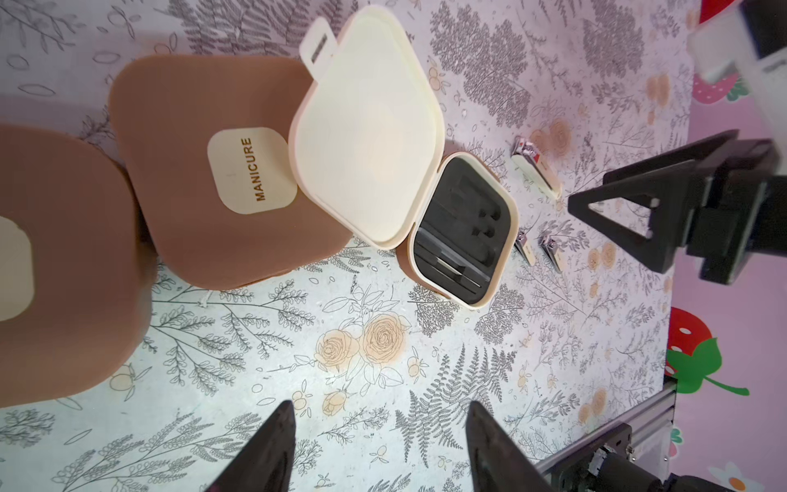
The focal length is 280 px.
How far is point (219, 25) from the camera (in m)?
0.153
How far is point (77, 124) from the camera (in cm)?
12.9
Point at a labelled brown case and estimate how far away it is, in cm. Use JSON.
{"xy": [178, 128], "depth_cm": 12.7}
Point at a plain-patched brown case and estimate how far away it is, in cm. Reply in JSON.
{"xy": [63, 297], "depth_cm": 11.3}
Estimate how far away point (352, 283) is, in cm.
20.2
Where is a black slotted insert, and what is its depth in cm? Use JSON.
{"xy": [465, 212], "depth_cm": 22.8}
